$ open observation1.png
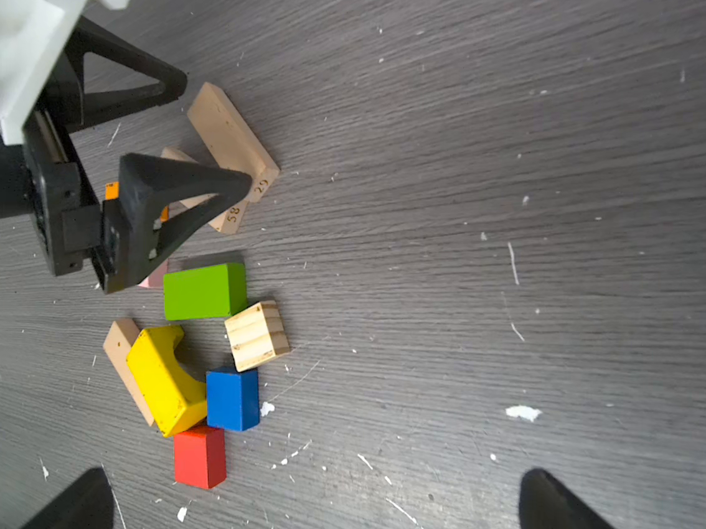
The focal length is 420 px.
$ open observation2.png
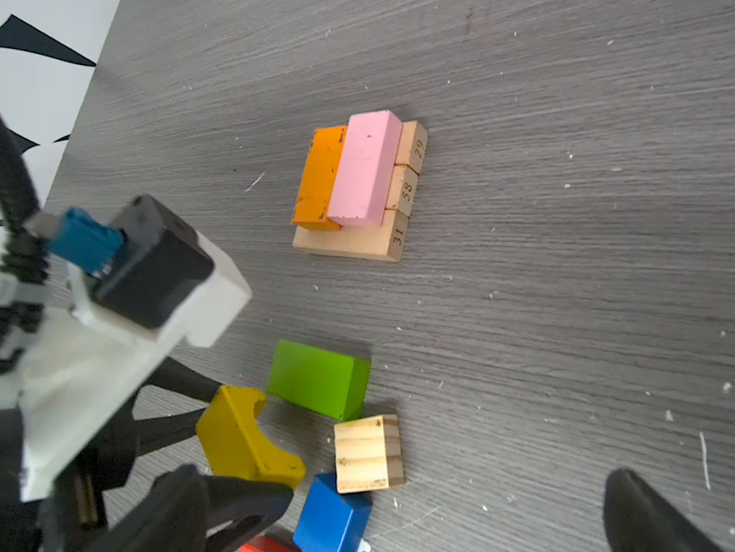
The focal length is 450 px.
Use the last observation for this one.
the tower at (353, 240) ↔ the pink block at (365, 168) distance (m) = 0.04
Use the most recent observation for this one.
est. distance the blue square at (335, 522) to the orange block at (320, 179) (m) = 0.17
